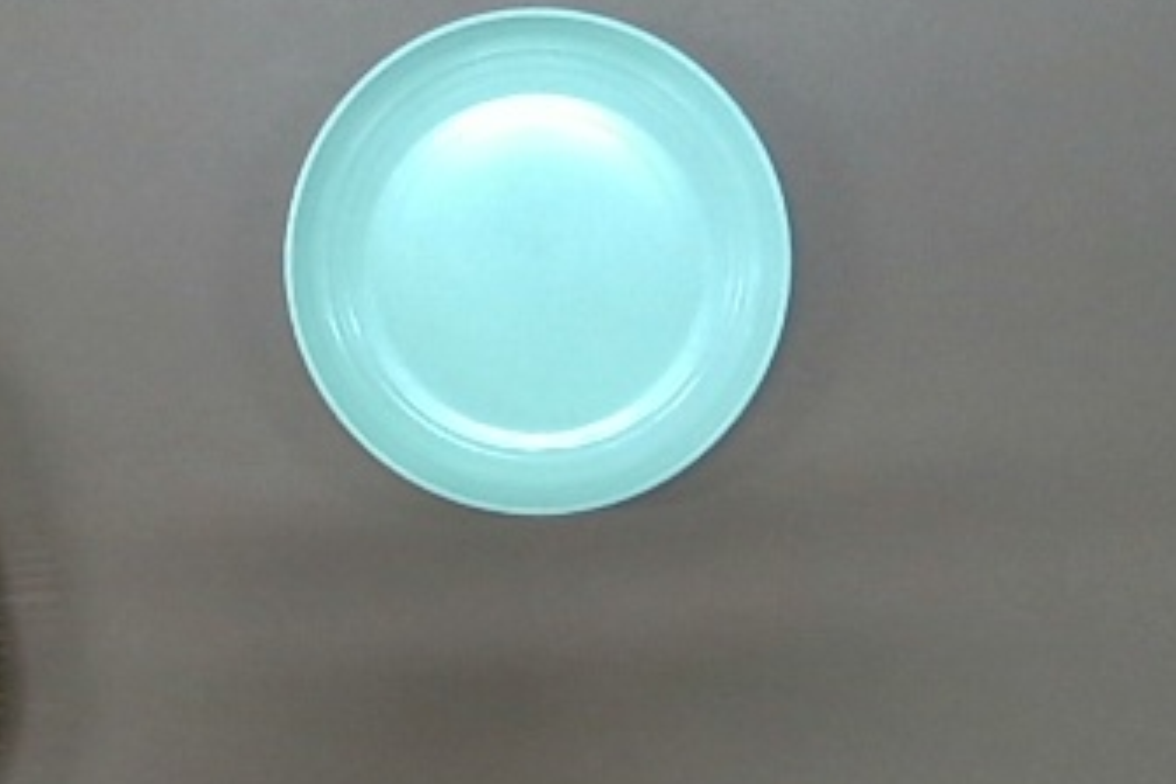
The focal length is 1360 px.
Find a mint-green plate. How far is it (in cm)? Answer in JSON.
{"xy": [540, 239], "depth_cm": 54.6}
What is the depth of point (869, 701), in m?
0.558
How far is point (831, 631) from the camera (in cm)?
55.6
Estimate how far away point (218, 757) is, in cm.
58.4
